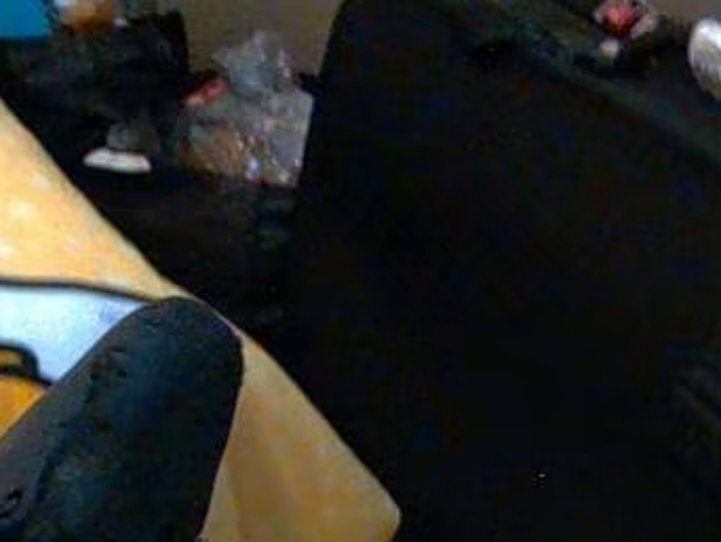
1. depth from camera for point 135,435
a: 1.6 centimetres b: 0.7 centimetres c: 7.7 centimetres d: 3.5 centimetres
c: 7.7 centimetres
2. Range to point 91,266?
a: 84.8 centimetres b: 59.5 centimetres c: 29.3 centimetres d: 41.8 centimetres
d: 41.8 centimetres
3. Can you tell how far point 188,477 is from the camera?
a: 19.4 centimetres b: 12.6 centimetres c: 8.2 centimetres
c: 8.2 centimetres
